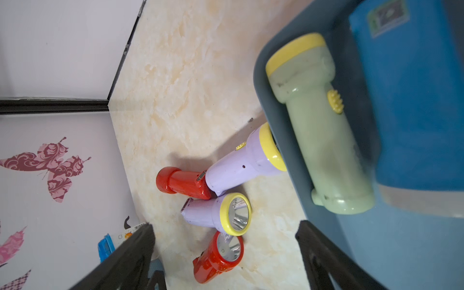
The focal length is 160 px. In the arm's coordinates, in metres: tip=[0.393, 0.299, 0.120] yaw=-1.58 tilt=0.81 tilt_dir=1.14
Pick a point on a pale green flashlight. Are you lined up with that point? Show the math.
Pale green flashlight: at (318, 135)
Where the gripper would land, going straight down: (298, 180)
Error right in the picture ≈ 0.025 m
Error up in the picture ≈ 0.050 m
Picture right, in the arm's axes = (cos(yaw), sin(yaw)) = (cos(-1.58), sin(-1.58)) = (-0.009, -1.000)
Picture up, in the arm's axes = (-sin(yaw), cos(yaw)) = (1.000, -0.009)
Move = error right × picture right + error up × picture up = 0.025 × (-0.009, -1.000) + 0.050 × (1.000, -0.009) = (0.050, -0.025) m
Target = tip + move = (0.393, 0.299) + (0.050, -0.025) = (0.443, 0.274) m
Length of the move = √(0.050² + (-0.025)²) = 0.056 m
Lined up (within 0.02 m)? 0.056 ≥ 0.02, so no
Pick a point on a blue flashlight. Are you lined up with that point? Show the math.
Blue flashlight: at (406, 100)
Where the gripper would land, going straight down: (298, 180)
Error right in the picture ≈ 0.066 m
Error up in the picture ≈ 0.072 m
Picture right, in the arm's axes = (cos(yaw), sin(yaw)) = (cos(-1.58), sin(-1.58)) = (-0.009, -1.000)
Picture up, in the arm's axes = (-sin(yaw), cos(yaw)) = (1.000, -0.009)
Move = error right × picture right + error up × picture up = 0.066 × (-0.009, -1.000) + 0.072 × (1.000, -0.009) = (0.071, -0.067) m
Target = tip + move = (0.393, 0.299) + (0.071, -0.067) = (0.464, 0.232) m
Length of the move = √(0.071² + (-0.067)²) = 0.098 m
Lined up (within 0.02 m)? 0.098 ≥ 0.02, so no
